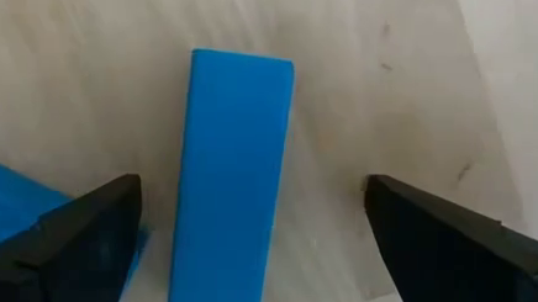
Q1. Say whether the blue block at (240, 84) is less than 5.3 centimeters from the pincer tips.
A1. yes

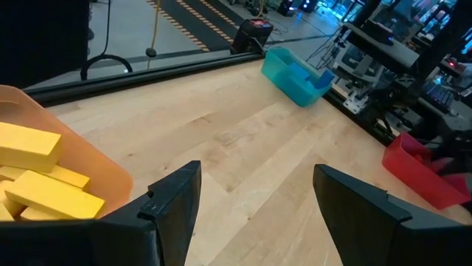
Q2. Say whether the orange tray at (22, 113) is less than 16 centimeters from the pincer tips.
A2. no

